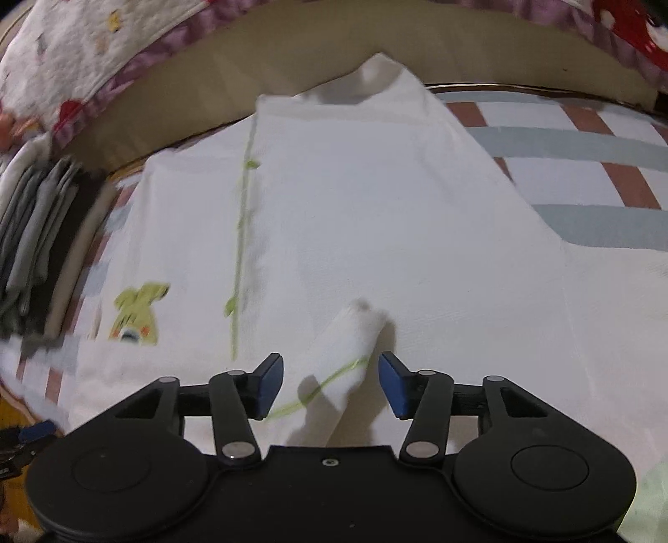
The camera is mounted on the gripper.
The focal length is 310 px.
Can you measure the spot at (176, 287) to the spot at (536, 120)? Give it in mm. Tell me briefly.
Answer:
approx 474 millimeters
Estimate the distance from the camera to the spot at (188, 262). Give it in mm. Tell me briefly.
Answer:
Around 316 millimeters.
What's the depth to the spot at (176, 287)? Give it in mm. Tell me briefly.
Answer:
About 304 millimeters from the camera.
